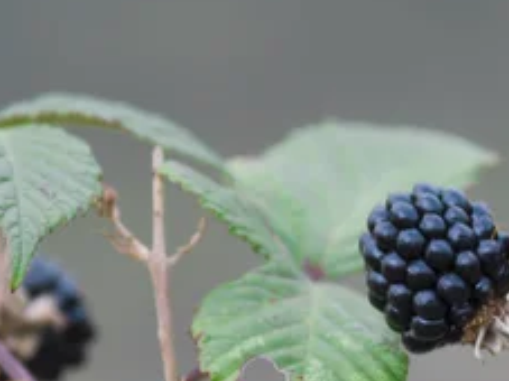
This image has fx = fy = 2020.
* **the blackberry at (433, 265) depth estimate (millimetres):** 242
